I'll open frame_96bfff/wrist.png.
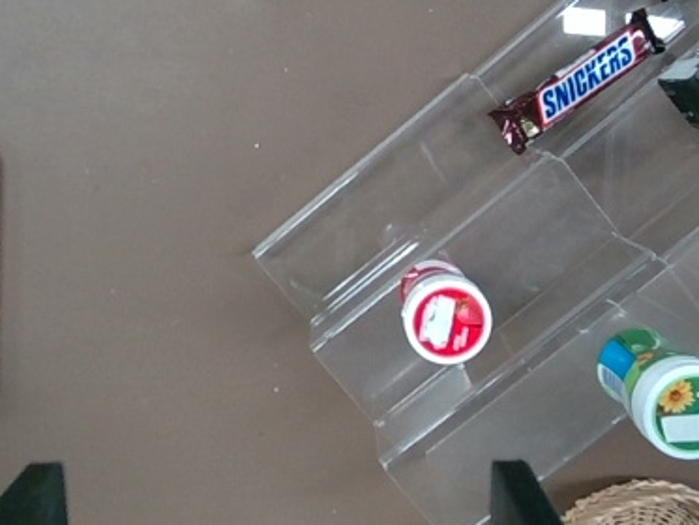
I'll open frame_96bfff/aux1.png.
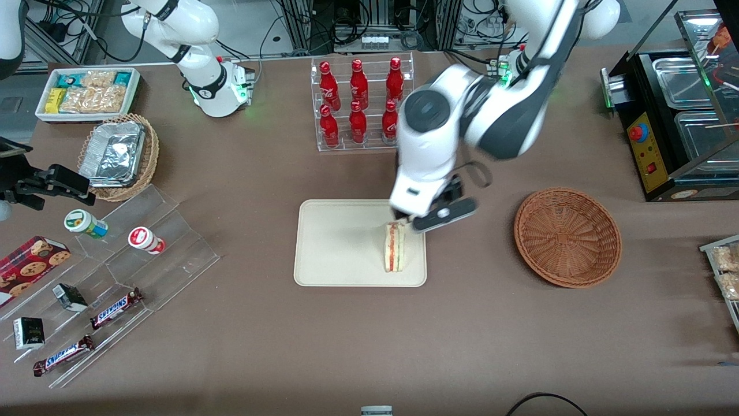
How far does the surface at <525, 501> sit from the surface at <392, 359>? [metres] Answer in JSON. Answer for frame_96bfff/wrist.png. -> {"value_m": 0.461}
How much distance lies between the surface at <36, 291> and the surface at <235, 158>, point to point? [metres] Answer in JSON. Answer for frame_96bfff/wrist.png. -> {"value_m": 0.201}
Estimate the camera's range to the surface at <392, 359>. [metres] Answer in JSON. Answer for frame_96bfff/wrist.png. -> {"value_m": 0.584}
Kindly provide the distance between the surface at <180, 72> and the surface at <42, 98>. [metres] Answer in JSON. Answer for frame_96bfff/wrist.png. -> {"value_m": 0.115}
